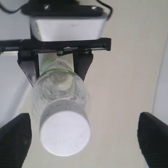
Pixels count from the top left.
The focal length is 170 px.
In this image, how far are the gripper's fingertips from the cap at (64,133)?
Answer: 24 millimetres
